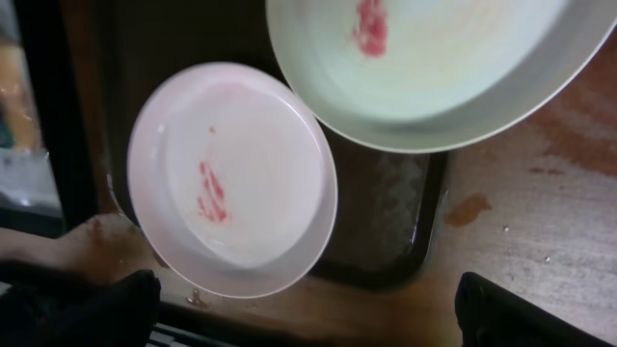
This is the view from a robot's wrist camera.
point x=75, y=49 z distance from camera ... 0.30 m.
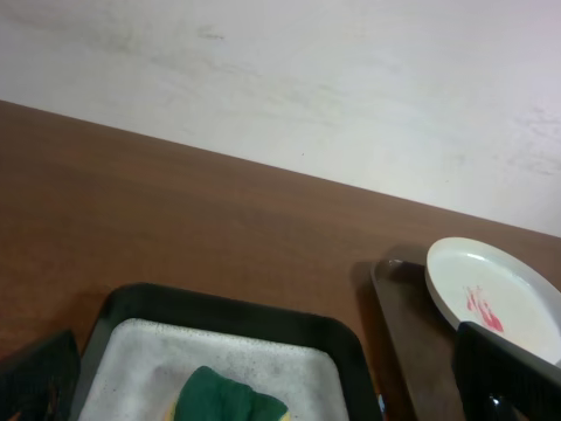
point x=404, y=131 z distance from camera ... 0.61 m.
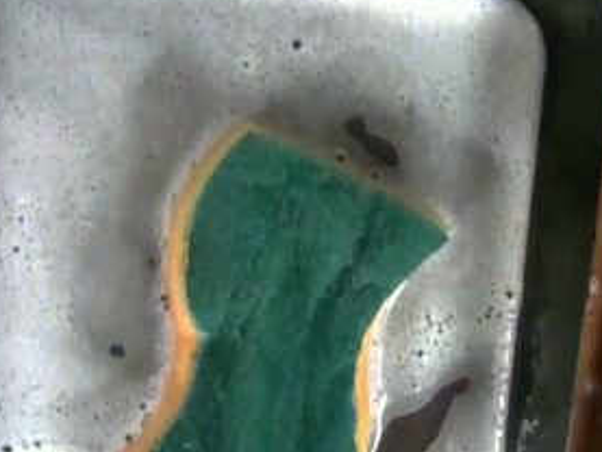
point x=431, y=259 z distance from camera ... 0.21 m.
